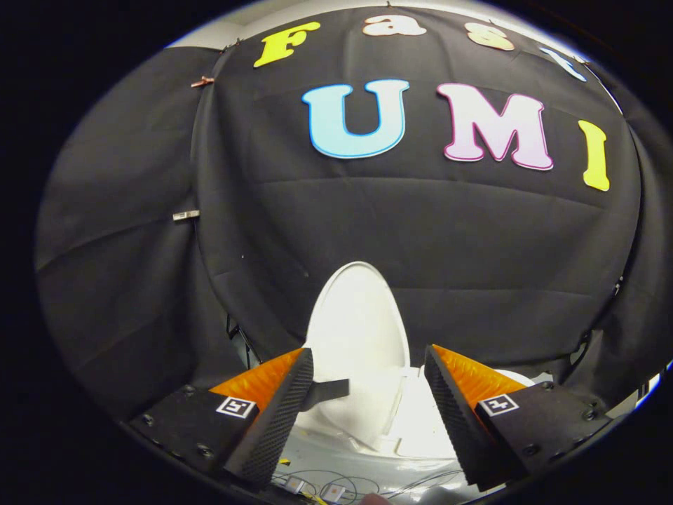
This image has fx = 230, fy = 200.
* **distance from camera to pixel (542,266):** 54.0 cm.
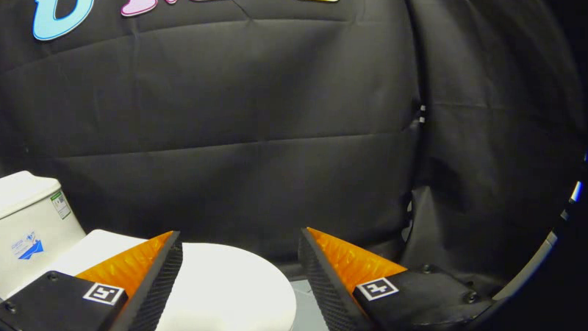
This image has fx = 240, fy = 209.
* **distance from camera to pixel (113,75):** 48.5 cm.
